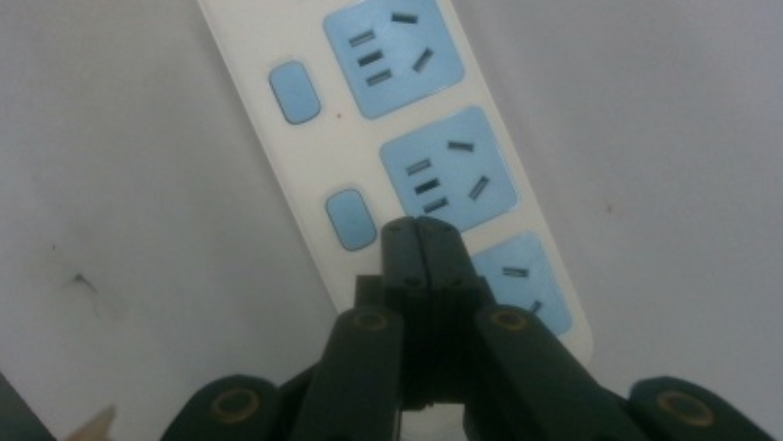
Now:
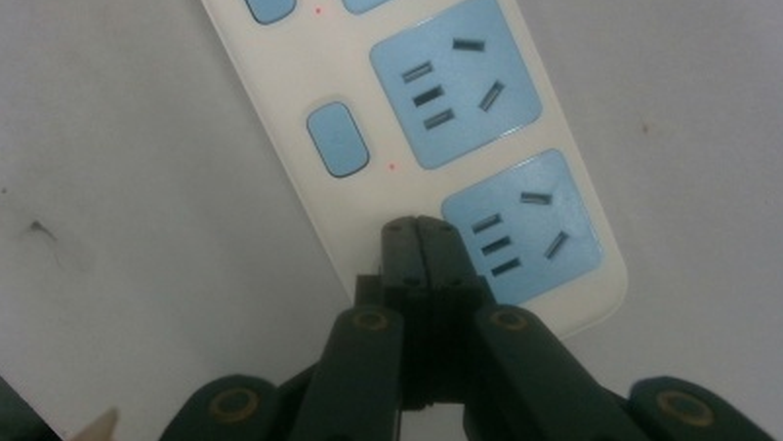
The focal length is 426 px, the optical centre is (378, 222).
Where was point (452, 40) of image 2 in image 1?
[447, 141]
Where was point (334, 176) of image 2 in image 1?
[347, 250]
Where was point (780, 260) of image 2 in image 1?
[728, 323]
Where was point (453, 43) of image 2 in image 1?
[448, 145]
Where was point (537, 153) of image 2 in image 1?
[516, 234]
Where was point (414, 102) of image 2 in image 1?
[415, 191]
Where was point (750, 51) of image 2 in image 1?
[695, 147]
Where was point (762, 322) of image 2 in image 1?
[716, 379]
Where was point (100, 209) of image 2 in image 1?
[136, 265]
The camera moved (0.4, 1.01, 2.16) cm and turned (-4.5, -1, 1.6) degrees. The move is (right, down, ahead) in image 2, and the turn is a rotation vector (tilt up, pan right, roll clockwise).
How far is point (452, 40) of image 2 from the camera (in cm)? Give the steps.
In image 1: (447, 141)
Lens distortion: small
With the camera's turn undone = (447, 141) rotated by (4.5, 1, -1.6) degrees = (453, 103)
Disparity in y = 103 - 40 = 63 px
Pixels from centre = 103 - 222 = -119 px
Depth = (focal length × move down - pixels from centre × move ahead) / disparity = (426 × 1.01 - (-119) × 2.16) / 63 = (430.26 - (-257.04)) / 63 = 687.3 / 63 = 10.9 cm
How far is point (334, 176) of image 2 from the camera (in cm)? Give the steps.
In image 1: (347, 250)
Lens distortion: small
With the camera's turn undone = (347, 250) rotated by (4.5, 1, -1.6) degrees = (355, 217)
Disparity in y = 217 - 176 = 41 px
Pixels from centre = 217 - 222 = -5 px
Depth = (focal length × move down - pixels from centre × move ahead) / disparity = (426 × 1.01 - (-5) × 2.16) / 41 = (430.26 - (-10.8)) / 41 = 441.06 / 41 = 10.8 cm
